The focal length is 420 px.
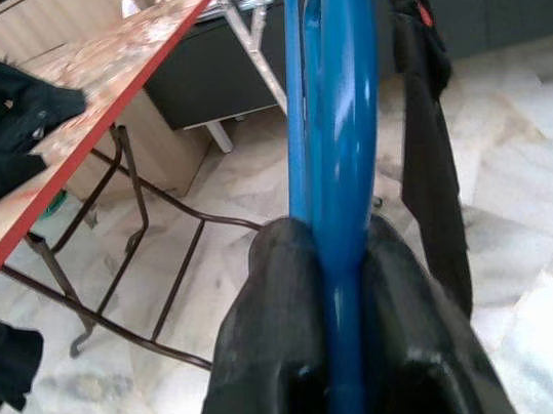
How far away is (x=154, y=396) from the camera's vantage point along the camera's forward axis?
107.9cm

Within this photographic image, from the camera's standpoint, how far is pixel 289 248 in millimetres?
74

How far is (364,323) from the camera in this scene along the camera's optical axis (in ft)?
0.227

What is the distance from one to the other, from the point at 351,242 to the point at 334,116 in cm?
2.2

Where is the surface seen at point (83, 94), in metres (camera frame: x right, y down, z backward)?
(-0.330, -0.192, -0.697)

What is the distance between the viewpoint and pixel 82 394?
3.849 ft

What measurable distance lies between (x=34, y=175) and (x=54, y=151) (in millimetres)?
52

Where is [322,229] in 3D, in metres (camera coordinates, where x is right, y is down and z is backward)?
(0.008, 0.004, -0.072)

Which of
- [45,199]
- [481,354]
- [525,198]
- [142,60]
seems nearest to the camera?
[481,354]

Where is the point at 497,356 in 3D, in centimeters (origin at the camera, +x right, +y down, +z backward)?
(45.3, 30.7, -85.6)

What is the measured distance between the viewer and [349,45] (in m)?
0.069

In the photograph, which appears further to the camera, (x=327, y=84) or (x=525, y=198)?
(x=525, y=198)

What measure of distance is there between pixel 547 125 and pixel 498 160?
184mm

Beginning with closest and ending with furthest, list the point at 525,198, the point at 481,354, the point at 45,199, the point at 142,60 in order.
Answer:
the point at 481,354 → the point at 45,199 → the point at 142,60 → the point at 525,198

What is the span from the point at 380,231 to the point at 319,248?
0.040ft

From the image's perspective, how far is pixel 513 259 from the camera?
96.2 cm

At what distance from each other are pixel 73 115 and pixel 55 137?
5.8 centimetres

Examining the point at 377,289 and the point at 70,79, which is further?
the point at 70,79

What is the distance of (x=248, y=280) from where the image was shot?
0.235 feet

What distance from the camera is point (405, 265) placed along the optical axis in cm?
6.8

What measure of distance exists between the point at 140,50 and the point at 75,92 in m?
0.168

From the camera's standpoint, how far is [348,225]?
0.071m

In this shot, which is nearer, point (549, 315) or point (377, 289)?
point (377, 289)
